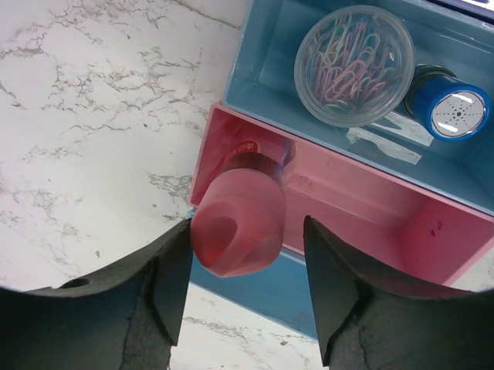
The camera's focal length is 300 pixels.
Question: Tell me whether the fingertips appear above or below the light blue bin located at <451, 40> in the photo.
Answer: Below.

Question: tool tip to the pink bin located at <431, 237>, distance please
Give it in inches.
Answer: 5.4 in.

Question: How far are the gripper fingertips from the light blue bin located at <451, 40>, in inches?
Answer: 6.5 in.

